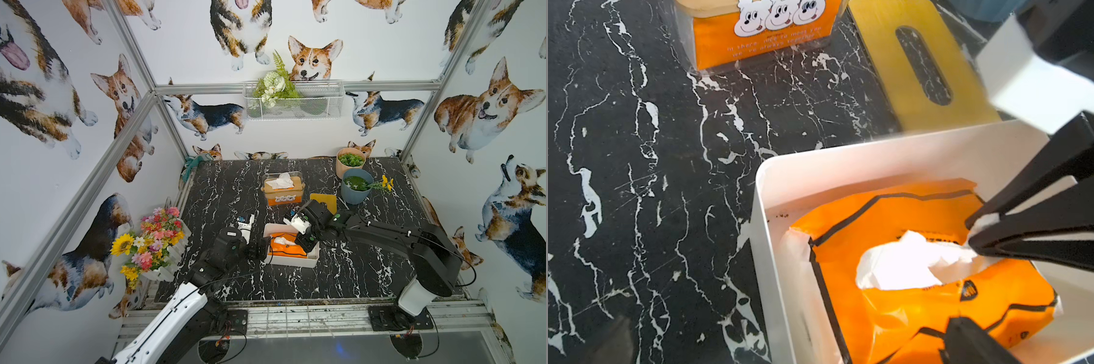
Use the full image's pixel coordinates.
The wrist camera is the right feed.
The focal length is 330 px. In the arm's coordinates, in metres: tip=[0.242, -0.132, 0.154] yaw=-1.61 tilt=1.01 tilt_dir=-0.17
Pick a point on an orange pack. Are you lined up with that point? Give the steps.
Orange pack: at (902, 320)
Going straight down, the gripper lands at: (748, 345)
Gap right in the image: about 0.065 m
Gap up in the image: about 0.009 m
Image right, in the arm's axes = (cos(yaw), sin(yaw)) = (cos(-1.61), sin(-1.61)) = (-0.039, -0.999)
Image up, in the arm's axes = (-sin(yaw), cos(yaw)) = (0.999, -0.039)
Move = gap right * image right + gap up * image up = 0.065 * (-0.039, -0.999) + 0.009 * (0.999, -0.039) = (0.006, -0.065) m
New position = tip + move = (0.242, -0.132) + (0.006, -0.065) = (0.248, -0.197) m
Length of the move = sqrt(0.006^2 + (-0.065)^2) = 0.065 m
Lined up (within 0.02 m)? 0.065 >= 0.02, so no
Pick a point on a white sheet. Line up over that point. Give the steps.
White sheet: at (906, 264)
Going straight down, the gripper lands at: (748, 345)
Gap right in the image: about 0.069 m
Gap up in the image: about 0.032 m
Image right, in the arm's axes = (cos(yaw), sin(yaw)) = (cos(-1.61), sin(-1.61)) = (-0.039, -0.999)
Image up, in the arm's axes = (-sin(yaw), cos(yaw)) = (0.999, -0.039)
Move = gap right * image right + gap up * image up = 0.069 * (-0.039, -0.999) + 0.032 * (0.999, -0.039) = (0.029, -0.070) m
New position = tip + move = (0.242, -0.132) + (0.029, -0.070) = (0.271, -0.202) m
Length of the move = sqrt(0.029^2 + (-0.070)^2) = 0.076 m
Lined up already (within 0.02 m)? 0.076 >= 0.02, so no
